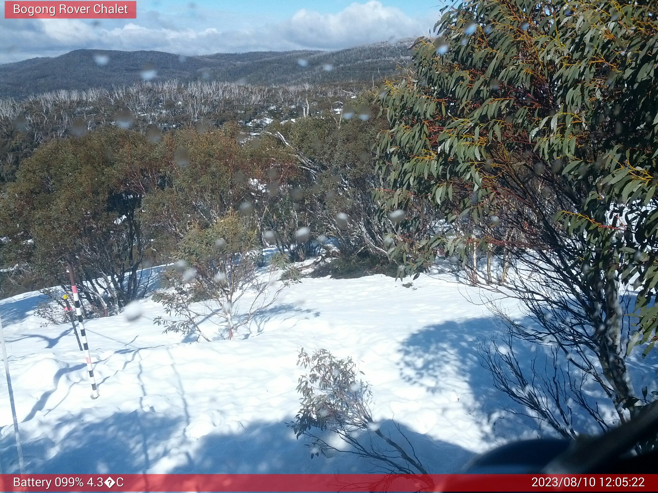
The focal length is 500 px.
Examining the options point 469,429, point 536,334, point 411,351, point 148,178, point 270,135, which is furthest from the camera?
point 270,135

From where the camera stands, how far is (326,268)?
511 inches

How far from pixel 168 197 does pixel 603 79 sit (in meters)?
9.09

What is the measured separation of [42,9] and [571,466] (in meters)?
5.05

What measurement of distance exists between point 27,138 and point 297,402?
36.7ft

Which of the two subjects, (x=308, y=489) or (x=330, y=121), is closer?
(x=308, y=489)

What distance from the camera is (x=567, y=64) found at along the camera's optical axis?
287cm

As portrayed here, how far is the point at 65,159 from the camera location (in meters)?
10.2

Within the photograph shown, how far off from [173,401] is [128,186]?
23.8ft

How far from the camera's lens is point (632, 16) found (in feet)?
8.33

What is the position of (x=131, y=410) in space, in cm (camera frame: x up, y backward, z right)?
(-147, -446, -176)

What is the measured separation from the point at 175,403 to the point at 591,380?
13.6ft

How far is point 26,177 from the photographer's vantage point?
988 cm

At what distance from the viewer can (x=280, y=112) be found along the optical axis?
1878 centimetres

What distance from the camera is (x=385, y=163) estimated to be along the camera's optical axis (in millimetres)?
3971

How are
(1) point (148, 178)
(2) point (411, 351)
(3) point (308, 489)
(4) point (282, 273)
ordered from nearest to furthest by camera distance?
(3) point (308, 489), (2) point (411, 351), (4) point (282, 273), (1) point (148, 178)

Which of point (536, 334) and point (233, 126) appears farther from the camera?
point (233, 126)

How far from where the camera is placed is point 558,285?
383 cm

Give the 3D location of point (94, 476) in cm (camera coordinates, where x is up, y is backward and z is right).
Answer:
(-152, -329, -155)

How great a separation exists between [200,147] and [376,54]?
10902 mm

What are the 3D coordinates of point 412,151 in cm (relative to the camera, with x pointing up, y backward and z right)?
(70, -367, 61)

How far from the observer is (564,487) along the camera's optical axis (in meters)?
1.26
